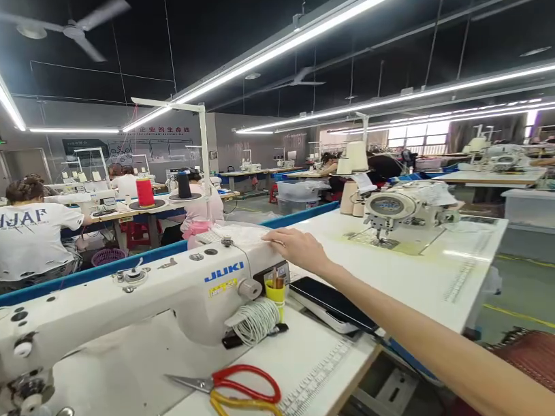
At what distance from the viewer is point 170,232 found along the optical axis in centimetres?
178.4

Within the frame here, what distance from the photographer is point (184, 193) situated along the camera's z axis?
62.3cm

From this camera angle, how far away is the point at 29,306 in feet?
0.619

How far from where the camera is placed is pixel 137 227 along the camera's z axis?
239.1 cm

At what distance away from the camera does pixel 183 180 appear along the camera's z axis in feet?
1.980

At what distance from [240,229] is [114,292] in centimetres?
31.9

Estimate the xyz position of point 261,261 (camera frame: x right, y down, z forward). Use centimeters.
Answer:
(-3.5, 14.4, 47.9)

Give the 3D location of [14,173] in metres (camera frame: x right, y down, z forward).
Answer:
(-7.072, -1.174, 3.547)

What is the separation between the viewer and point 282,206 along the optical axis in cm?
413.0

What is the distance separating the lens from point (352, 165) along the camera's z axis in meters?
1.428

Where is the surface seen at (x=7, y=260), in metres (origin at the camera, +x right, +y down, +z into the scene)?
(-1.149, 0.350, 0.593)

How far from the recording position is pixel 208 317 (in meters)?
0.394

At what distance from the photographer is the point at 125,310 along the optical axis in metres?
0.260

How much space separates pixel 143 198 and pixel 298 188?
132.70 inches
